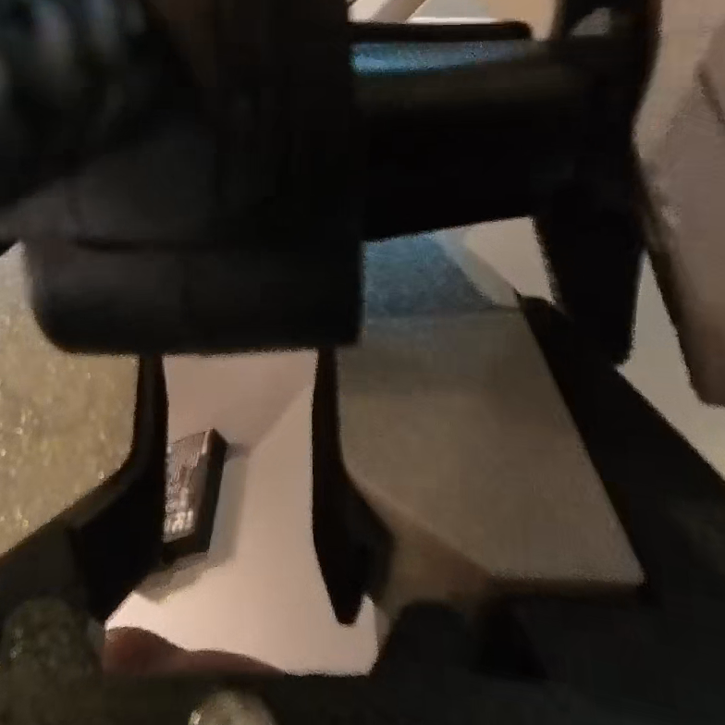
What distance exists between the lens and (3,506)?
2.69 inches

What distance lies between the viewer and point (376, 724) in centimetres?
5.7

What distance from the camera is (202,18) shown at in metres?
0.05

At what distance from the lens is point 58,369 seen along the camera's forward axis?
81 millimetres

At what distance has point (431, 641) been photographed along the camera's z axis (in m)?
0.07

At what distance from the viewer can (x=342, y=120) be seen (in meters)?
0.06
